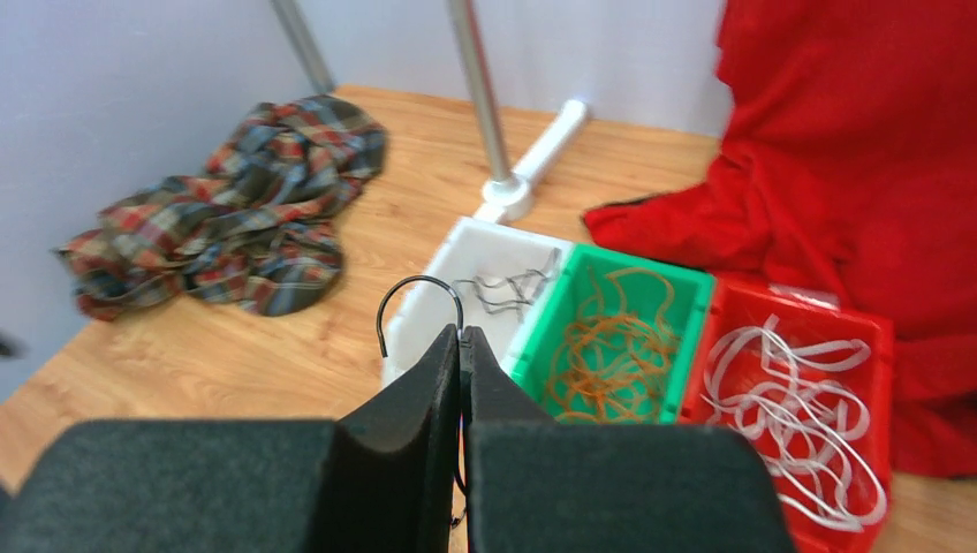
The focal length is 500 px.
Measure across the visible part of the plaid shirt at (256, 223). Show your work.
Physical span ≈ 39.5 cm
Opposite edges: (129, 309), (385, 137)
Apparent span = sqrt((385 - 129)^2 + (309 - 137)^2) = 308 px
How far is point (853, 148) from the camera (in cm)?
40.1
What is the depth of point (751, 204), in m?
0.45
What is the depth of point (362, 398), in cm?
48.3
